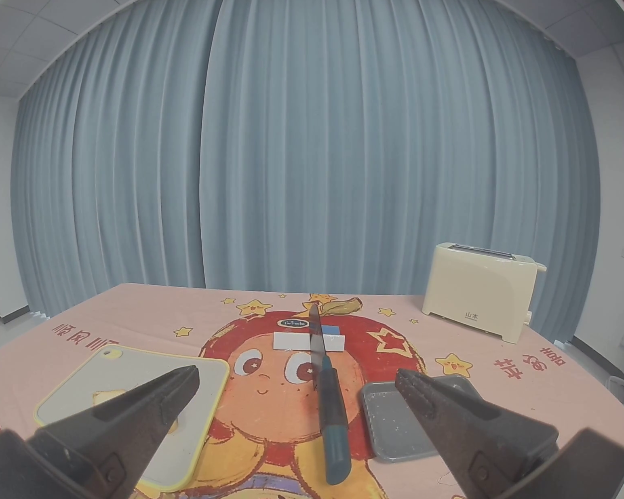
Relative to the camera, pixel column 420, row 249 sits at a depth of 105 cm.
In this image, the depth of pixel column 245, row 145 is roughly 93 cm.
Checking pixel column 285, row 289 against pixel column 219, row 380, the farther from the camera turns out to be pixel column 285, row 289.
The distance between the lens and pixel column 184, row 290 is 54 cm.
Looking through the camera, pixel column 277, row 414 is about 19 cm away.
